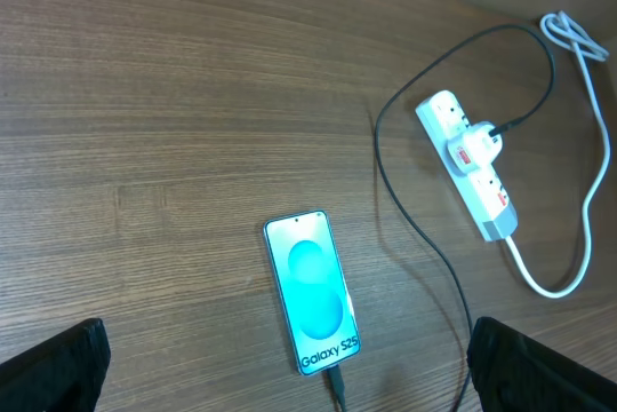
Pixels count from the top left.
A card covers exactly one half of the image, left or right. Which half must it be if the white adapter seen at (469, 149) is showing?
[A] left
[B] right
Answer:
[A] left
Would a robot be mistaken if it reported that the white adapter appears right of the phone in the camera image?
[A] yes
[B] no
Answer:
[B] no
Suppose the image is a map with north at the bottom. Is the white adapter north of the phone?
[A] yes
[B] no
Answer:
[B] no
